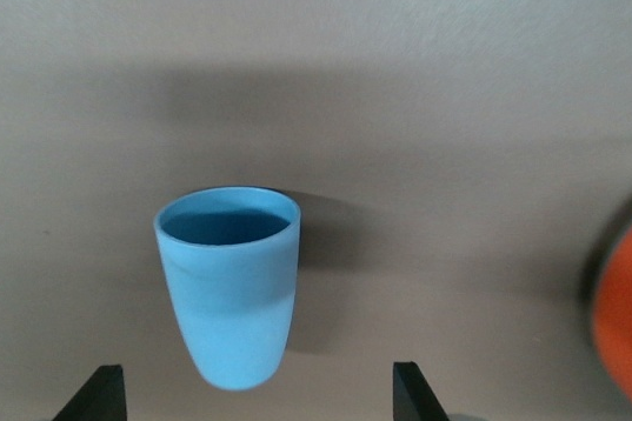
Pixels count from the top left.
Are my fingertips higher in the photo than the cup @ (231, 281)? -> No
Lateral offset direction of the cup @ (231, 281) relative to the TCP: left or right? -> Left
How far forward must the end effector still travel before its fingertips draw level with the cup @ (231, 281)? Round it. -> 7 cm
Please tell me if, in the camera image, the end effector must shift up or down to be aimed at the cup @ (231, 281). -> Up
